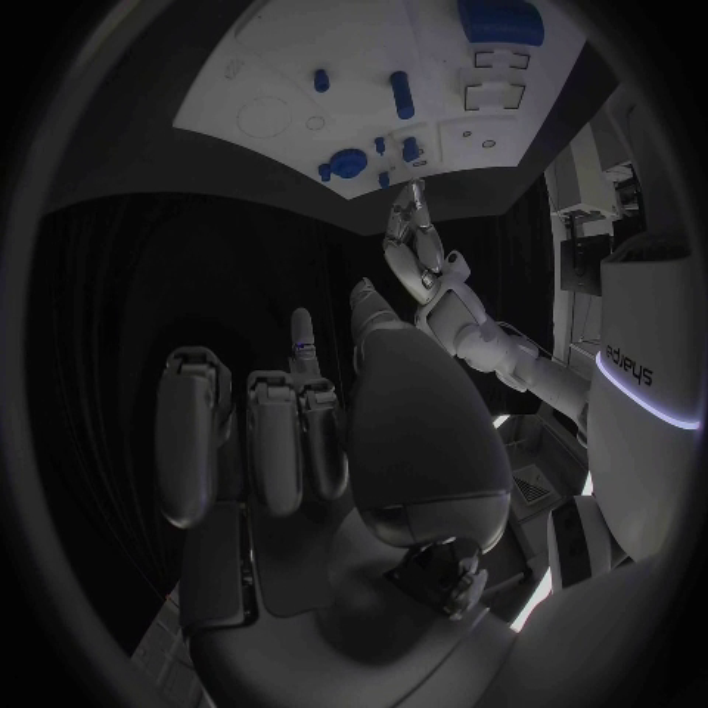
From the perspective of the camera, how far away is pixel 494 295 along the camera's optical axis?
1114mm

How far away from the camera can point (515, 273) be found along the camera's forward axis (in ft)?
3.421

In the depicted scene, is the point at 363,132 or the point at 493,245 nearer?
the point at 363,132

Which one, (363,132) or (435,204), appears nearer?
(363,132)

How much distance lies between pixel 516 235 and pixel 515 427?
2063mm

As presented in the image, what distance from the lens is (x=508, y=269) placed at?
105.2cm

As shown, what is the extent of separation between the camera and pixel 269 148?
7.85 inches

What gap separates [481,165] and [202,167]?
1.558 ft

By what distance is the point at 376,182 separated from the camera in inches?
13.94

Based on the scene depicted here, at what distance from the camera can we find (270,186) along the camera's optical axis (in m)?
0.305

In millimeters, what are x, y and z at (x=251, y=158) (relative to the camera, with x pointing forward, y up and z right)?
(213, 227, -143)

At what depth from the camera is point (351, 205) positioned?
476 millimetres

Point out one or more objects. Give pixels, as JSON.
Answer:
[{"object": "board", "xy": [264, 75]}]

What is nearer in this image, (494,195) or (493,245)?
(494,195)

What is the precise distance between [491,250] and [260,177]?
1383 mm

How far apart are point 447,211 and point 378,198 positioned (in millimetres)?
289

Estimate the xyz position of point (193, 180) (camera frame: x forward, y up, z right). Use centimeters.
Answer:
(20.1, 21.2, -23.9)

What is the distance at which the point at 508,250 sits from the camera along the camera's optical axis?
3.342ft
